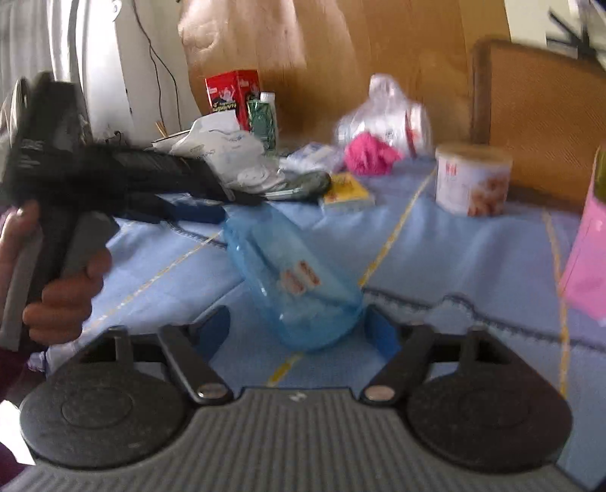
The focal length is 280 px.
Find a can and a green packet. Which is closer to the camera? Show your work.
Can: pixel (472, 185), depth ~ 20.9 cm
Green packet: pixel (261, 122), depth ~ 47.7 cm
Depths: 20.9 < 47.7
Closer: can
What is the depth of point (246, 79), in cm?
47.7
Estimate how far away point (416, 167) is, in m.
0.351
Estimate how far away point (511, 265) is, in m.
0.154
